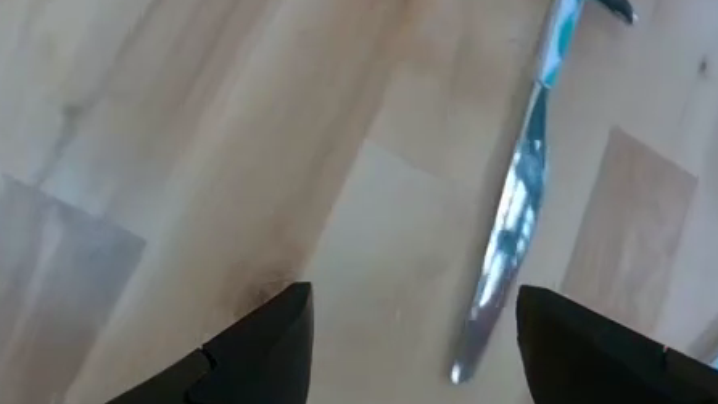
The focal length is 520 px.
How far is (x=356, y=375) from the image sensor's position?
0.158 meters

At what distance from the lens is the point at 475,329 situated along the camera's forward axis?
17.2cm

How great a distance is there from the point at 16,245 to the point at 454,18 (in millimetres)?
155

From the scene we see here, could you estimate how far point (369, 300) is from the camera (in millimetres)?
163

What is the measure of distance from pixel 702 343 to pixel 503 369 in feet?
0.297

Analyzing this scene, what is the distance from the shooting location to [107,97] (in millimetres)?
150

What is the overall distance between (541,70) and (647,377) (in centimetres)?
15.3

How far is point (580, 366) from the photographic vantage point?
0.079 m

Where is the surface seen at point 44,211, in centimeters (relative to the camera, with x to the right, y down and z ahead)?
(-8.5, 0.3, 14.1)

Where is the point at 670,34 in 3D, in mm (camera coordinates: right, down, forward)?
(132, -71, 219)

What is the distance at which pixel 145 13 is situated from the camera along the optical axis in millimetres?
157

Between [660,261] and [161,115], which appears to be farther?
[660,261]

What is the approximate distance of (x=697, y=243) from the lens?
20.6 cm

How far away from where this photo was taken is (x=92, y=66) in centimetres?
15.0

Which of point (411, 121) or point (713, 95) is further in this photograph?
point (713, 95)

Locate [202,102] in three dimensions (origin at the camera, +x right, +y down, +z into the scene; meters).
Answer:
(-0.047, -0.030, 0.157)

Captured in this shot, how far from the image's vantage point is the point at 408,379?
0.163m

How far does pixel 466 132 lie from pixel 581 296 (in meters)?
0.073

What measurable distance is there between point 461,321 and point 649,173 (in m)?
0.102

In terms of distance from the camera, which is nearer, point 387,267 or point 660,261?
point 387,267

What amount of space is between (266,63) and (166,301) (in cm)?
7.8

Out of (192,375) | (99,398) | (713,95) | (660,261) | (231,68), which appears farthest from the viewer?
(713,95)

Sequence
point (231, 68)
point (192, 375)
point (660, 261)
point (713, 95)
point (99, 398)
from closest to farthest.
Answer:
point (192, 375) → point (99, 398) → point (231, 68) → point (660, 261) → point (713, 95)
